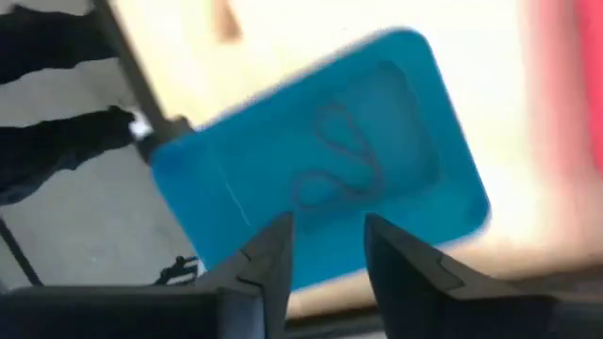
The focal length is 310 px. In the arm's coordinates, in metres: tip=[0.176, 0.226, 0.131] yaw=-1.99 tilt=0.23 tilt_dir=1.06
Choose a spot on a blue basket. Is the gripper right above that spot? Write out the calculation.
Blue basket: at (344, 147)
Going straight down, the gripper lands at: (356, 138)
Error right in the picture ≈ -0.008 m
Error up in the picture ≈ -0.008 m
Picture right, in the arm's axes = (cos(yaw), sin(yaw)) = (cos(-1.99), sin(-1.99)) = (-0.407, -0.913)
Picture up, in the arm's axes = (-sin(yaw), cos(yaw)) = (0.913, -0.407)
Move = error right × picture right + error up × picture up = -0.008 × (-0.407, -0.913) + (-0.008) × (0.913, -0.407) = (-0.004, 0.011) m
Goal = tip + move = (0.176, 0.226) + (-0.004, 0.011) = (0.172, 0.237) m
Length of the move = √((-0.004)² + 0.011²) = 0.012 m
Lined up (within 0.02 m)? 0.012 < 0.02, so yes
